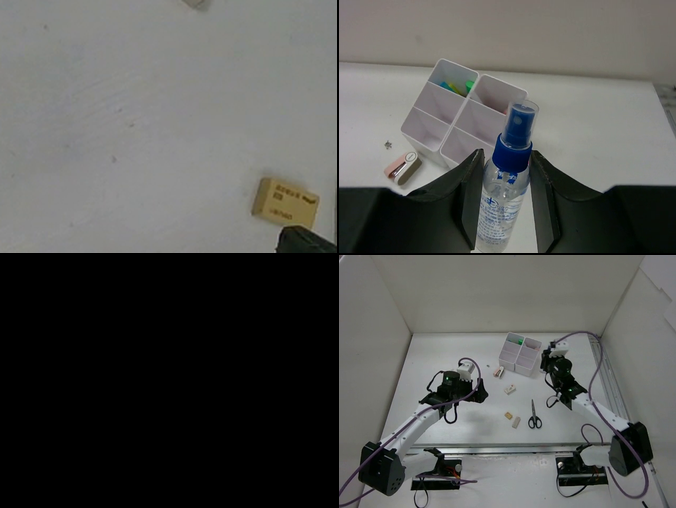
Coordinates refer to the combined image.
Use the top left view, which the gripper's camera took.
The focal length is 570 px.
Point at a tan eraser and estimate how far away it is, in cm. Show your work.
Position in the image: (285, 198)
Endpoints: (256, 194), (316, 214)
Span in pixels = sqrt((316 - 256)^2 + (214 - 194)^2) = 63 px
Real span ≈ 3.5 cm
Depth = focal length * real span / span in pixels = 570 * 3.5 / 63 = 31.7 cm
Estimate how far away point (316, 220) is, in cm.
32.4
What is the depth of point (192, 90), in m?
0.305
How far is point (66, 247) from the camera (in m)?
0.281
